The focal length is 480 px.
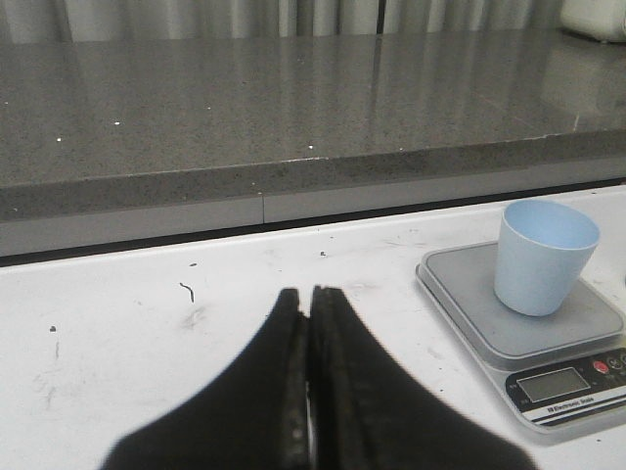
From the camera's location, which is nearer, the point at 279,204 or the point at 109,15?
the point at 279,204

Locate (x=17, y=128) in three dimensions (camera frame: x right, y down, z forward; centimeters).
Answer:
(-36.9, -10.5, 60.2)

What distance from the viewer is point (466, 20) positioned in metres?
1.20

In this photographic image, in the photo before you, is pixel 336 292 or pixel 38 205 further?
pixel 38 205

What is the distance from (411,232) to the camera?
596 millimetres

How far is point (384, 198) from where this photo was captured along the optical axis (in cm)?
61.8

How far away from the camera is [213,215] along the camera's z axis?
56.4 cm

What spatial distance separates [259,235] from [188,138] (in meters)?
0.15

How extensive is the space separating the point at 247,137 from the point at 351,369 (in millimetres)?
542

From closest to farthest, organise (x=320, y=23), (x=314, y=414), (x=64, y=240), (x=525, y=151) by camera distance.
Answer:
(x=314, y=414) → (x=64, y=240) → (x=525, y=151) → (x=320, y=23)

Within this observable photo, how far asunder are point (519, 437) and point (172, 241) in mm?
408

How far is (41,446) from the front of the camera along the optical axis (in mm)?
350

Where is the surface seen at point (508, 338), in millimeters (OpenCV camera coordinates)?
(162, 104, 402)

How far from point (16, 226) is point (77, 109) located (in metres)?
0.22

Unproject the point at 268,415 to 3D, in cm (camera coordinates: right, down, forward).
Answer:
(-0.6, 2.7, 6.5)

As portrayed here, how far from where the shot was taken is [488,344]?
39.5 centimetres

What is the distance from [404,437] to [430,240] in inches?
21.19

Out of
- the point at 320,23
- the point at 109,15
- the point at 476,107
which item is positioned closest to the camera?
the point at 476,107

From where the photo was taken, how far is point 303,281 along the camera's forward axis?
513mm

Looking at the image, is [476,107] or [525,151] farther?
[476,107]

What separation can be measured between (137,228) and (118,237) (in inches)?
0.93

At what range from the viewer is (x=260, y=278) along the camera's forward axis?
51.6 cm

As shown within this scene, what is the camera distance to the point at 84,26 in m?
0.99
